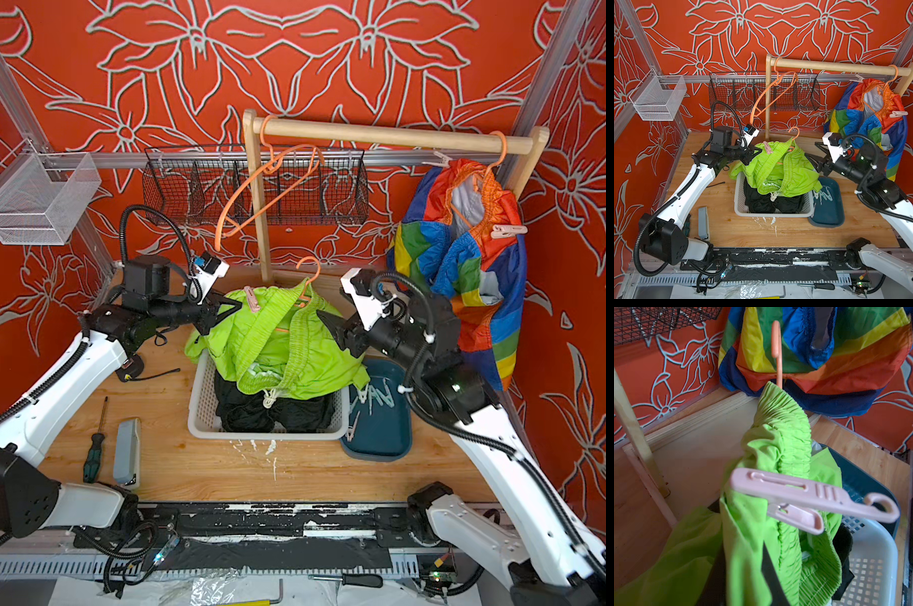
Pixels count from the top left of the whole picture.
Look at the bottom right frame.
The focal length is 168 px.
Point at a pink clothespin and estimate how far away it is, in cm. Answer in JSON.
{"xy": [804, 499], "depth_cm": 9.4}
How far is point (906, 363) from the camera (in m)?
0.49
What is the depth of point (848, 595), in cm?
28.7
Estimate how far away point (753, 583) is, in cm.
6.5
